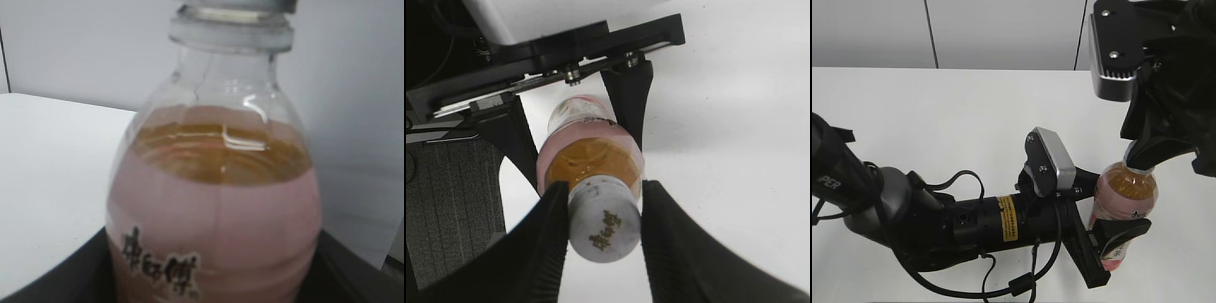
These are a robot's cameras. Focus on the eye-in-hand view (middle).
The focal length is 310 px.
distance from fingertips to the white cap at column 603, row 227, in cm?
0.9 cm

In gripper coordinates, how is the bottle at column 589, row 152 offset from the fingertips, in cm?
0.8 cm to the left, 0.4 cm up, 3.8 cm forward

